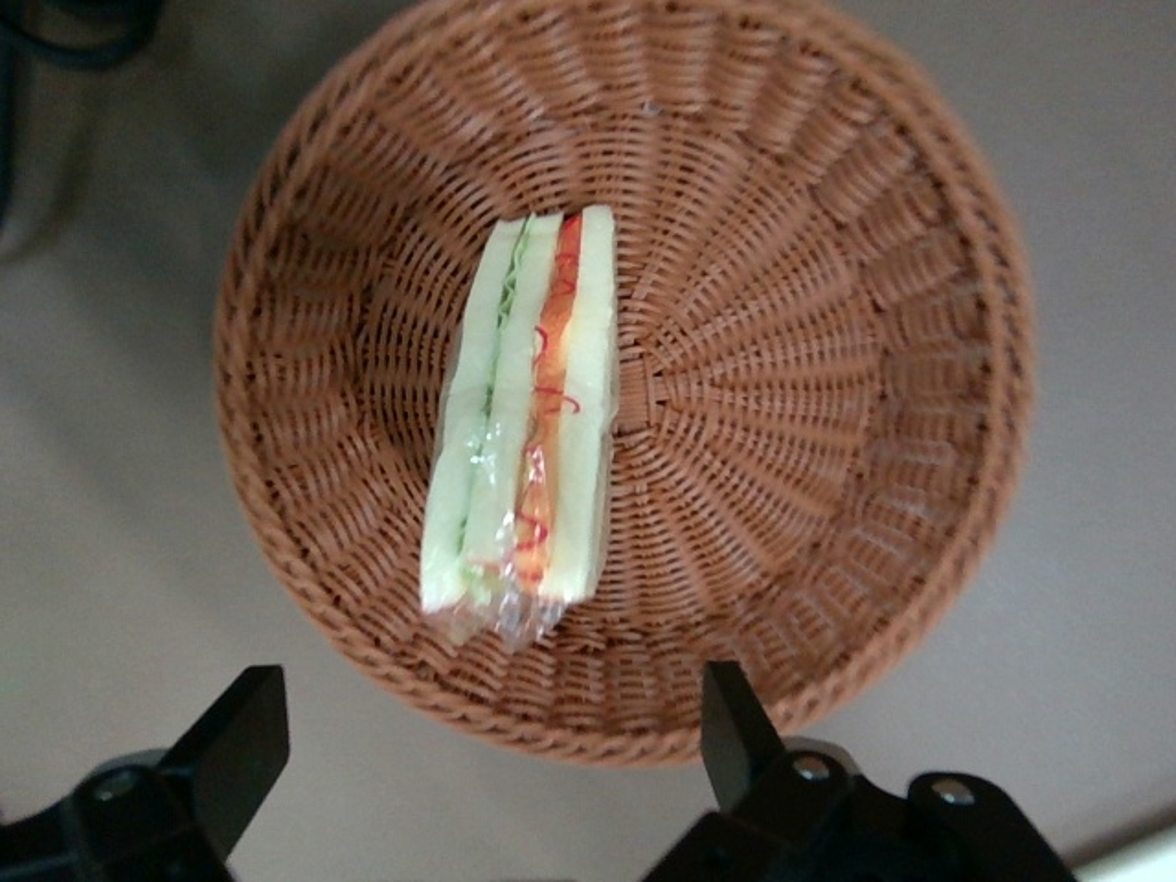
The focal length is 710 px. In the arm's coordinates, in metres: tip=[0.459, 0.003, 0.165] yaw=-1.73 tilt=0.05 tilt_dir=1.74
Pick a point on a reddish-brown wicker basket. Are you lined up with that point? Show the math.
Reddish-brown wicker basket: at (827, 366)
Spot straight below the gripper: (556, 611)
Error right in the image ≈ 0.103 m
Error up in the image ≈ 0.061 m
Image right, in the arm's axes = (cos(yaw), sin(yaw)) = (cos(-1.73), sin(-1.73)) = (-0.159, -0.987)
Image up, in the arm's axes = (-sin(yaw), cos(yaw)) = (0.987, -0.159)
Move = error right × image right + error up × image up = 0.103 × (-0.159, -0.987) + 0.061 × (0.987, -0.159) = (0.044, -0.111) m
Target = tip + move = (0.459, 0.003) + (0.044, -0.111) = (0.503, -0.108) m
Distance to move = √(0.044² + (-0.111)²) = 0.119 m
Lined up (within 0.02 m)? 0.119 ≥ 0.02, so no
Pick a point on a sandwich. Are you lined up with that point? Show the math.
Sandwich: at (522, 425)
Spot straight below the gripper: (556, 611)
Error right in the image ≈ -0.011 m
Error up in the image ≈ 0.050 m
Image right, in the arm's axes = (cos(yaw), sin(yaw)) = (cos(-1.73), sin(-1.73)) = (-0.159, -0.987)
Image up, in the arm's axes = (-sin(yaw), cos(yaw)) = (0.987, -0.159)
Move = error right × image right + error up × image up = -0.011 × (-0.159, -0.987) + 0.050 × (0.987, -0.159) = (0.051, 0.003) m
Target = tip + move = (0.459, 0.003) + (0.051, 0.003) = (0.510, 0.006) m
Distance to move = √(0.051² + 0.003²) = 0.051 m
Lined up (within 0.02 m)? 0.051 ≥ 0.02, so no
